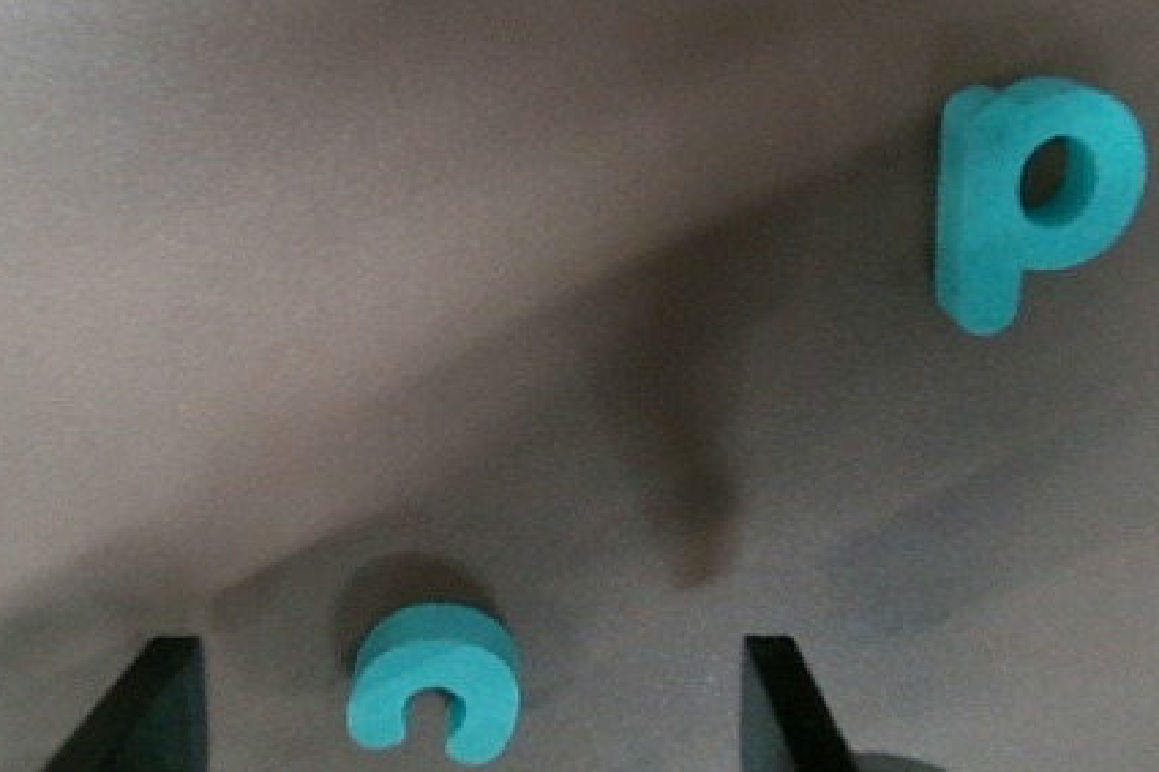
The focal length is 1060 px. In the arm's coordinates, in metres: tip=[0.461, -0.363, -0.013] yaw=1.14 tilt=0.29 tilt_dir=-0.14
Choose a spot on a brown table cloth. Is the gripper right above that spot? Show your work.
Brown table cloth: pixel (72, 12)
Where the gripper would land: (473, 670)
Error right in the image ≈ -0.043 m
Error up in the image ≈ 0.103 m
Image right, in the arm's axes = (cos(yaw), sin(yaw)) = (cos(1.14), sin(1.14)) = (0.418, 0.909)
Image up, in the arm's axes = (-sin(yaw), cos(yaw)) = (-0.909, 0.418)
Move = error right × image right + error up × image up = -0.043 × (0.418, 0.909) + 0.103 × (-0.909, 0.418) = (-0.112, 0.004) m
Goal = tip + move = (0.461, -0.363) + (-0.112, 0.004) = (0.349, -0.359) m
Length of the move = √((-0.112)² + 0.004²) = 0.112 m
Lined up (within 0.02 m)? 0.112 ≥ 0.02, so no
